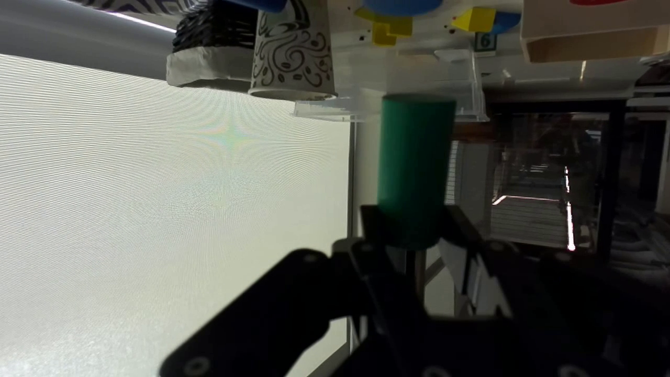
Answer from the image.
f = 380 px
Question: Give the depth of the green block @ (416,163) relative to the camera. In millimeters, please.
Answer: 144 mm, roughly.

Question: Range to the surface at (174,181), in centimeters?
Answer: I'd estimate 70.9 cm.

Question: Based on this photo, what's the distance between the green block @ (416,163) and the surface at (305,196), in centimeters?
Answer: I get 89.1 cm.

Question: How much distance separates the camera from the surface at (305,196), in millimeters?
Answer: Approximately 1026 mm.

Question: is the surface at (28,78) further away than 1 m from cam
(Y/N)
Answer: N

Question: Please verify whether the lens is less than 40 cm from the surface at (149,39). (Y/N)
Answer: N

